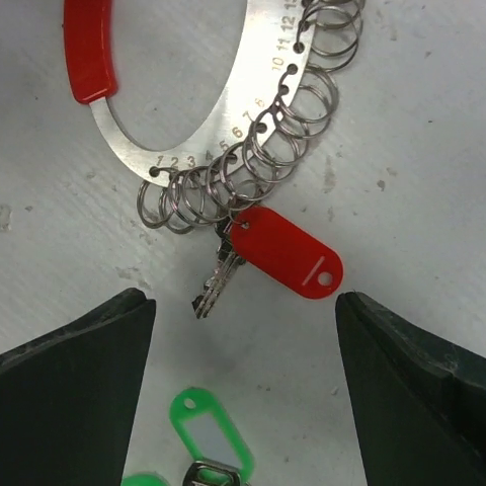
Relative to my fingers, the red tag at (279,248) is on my right.
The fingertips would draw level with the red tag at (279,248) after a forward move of 3 centimetres.
